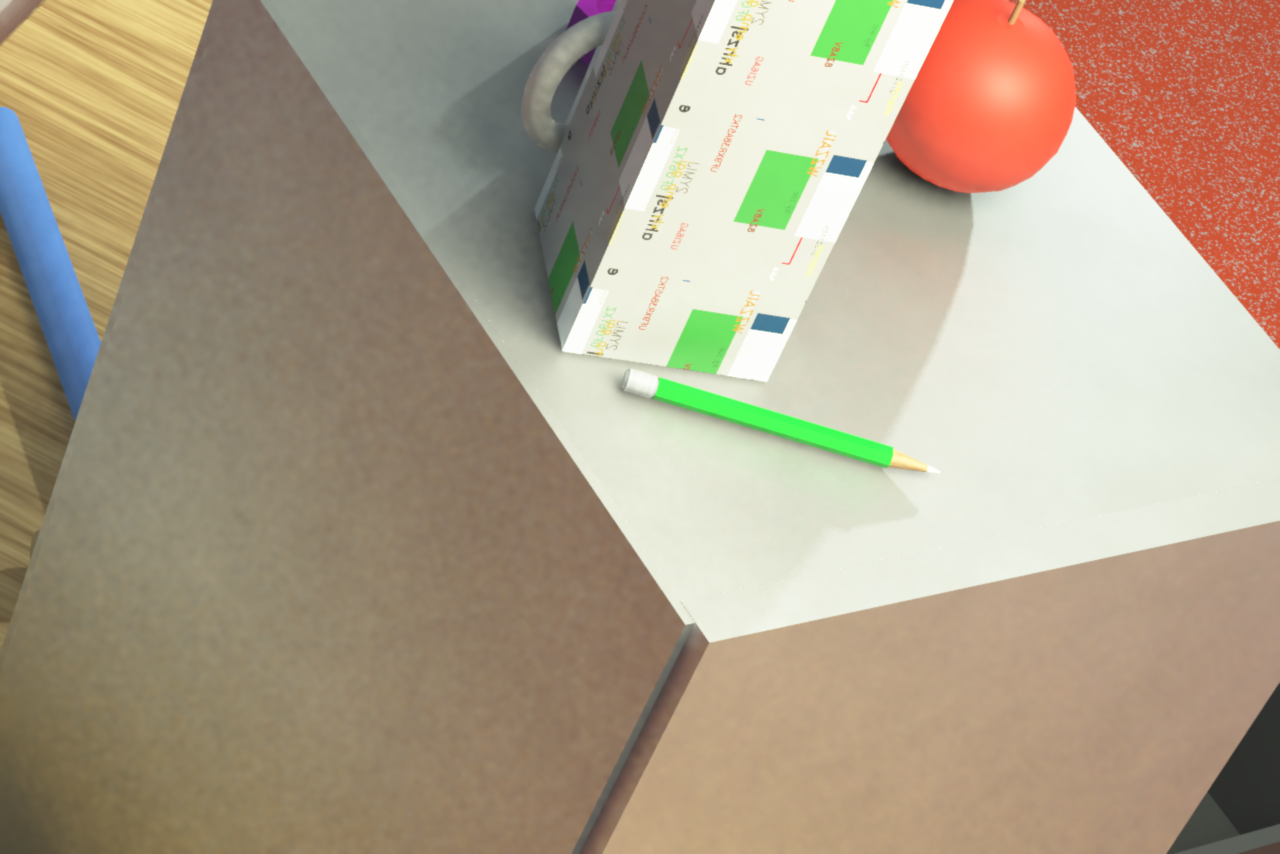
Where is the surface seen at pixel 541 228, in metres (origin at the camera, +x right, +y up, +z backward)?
(-0.033, 0.067, -1.250)

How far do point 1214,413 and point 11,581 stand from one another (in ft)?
2.144

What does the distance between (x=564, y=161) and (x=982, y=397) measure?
0.166 metres

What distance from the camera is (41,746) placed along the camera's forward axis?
5.002 ft

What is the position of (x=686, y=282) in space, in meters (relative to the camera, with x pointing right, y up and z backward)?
(0.015, 0.047, -1.198)

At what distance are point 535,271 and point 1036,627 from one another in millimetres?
206

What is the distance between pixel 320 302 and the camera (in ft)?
4.233

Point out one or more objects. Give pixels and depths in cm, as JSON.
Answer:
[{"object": "pencil", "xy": [769, 421], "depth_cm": 121.2}]

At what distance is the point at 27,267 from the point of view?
6.107 ft

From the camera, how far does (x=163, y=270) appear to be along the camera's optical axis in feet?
4.531

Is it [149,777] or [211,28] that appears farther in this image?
[149,777]

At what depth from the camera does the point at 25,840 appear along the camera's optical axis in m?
1.550

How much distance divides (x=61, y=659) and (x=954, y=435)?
0.431m

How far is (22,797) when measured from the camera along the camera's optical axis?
1.546m

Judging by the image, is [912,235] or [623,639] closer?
[623,639]

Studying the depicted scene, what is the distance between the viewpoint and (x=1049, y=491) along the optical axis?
1245 mm

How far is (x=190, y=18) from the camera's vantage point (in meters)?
2.082

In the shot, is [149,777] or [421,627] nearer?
[421,627]
